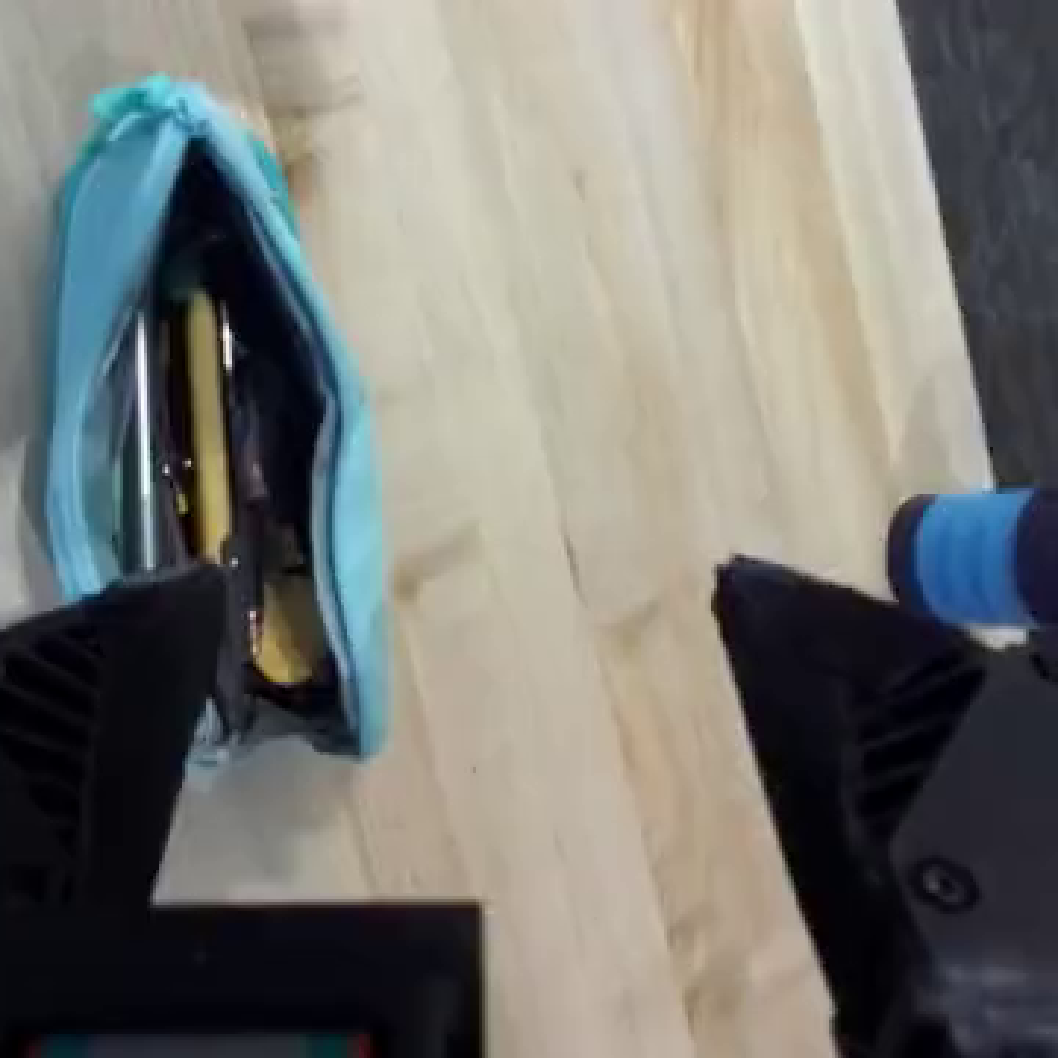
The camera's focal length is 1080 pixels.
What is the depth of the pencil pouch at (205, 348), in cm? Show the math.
True span ≈ 21.0 cm
Opposite edges: (195, 87), (223, 760)
Span in the image = sqrt((223 - 195)^2 + (760 - 87)^2) = 674 px
Distance from the camera = focal length * true span / span in the image = 1080 * 21.0 / 674 = 33.6 cm
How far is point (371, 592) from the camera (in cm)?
35.8
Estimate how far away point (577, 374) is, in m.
0.494
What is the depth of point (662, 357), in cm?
52.1
